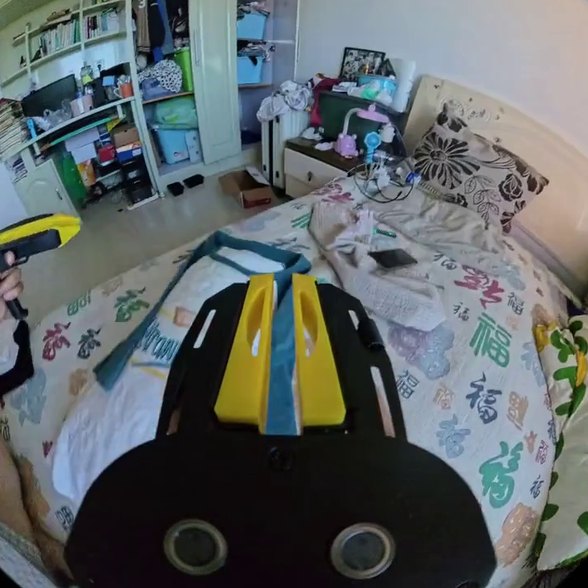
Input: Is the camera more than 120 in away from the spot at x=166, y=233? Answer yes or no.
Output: no
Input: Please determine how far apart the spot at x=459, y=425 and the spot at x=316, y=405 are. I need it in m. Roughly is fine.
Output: 0.58 m
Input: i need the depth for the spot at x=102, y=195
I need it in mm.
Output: 1814 mm
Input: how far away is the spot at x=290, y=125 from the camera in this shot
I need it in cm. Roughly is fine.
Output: 133 cm
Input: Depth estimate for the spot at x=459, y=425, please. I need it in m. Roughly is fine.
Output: 0.41 m
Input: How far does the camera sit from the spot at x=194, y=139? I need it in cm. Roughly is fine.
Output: 173 cm
